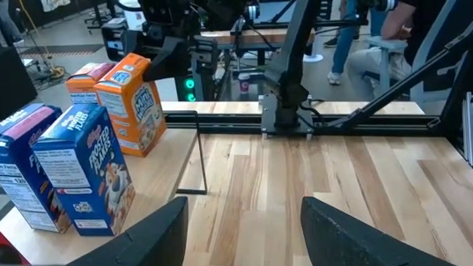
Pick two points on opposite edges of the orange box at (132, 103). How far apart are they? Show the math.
True size ≈ 12.7 cm
Opposite edges: (118, 63), (149, 150)
Apparent size = sqrt((149 - 118)^2 + (150 - 63)^2) = 92 px
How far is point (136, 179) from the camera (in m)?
0.386
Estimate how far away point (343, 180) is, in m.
0.571
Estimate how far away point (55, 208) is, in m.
0.300
